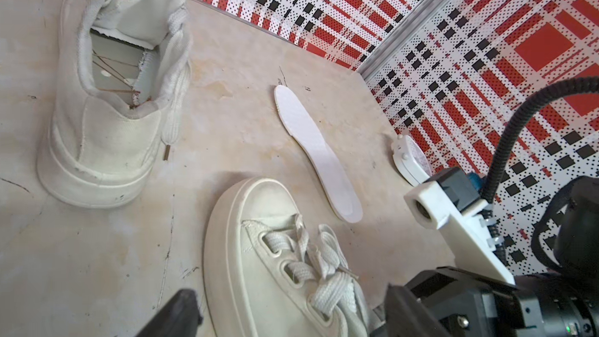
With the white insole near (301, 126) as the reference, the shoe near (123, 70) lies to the left in the picture.
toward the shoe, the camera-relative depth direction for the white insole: closer
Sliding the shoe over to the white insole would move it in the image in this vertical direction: down.
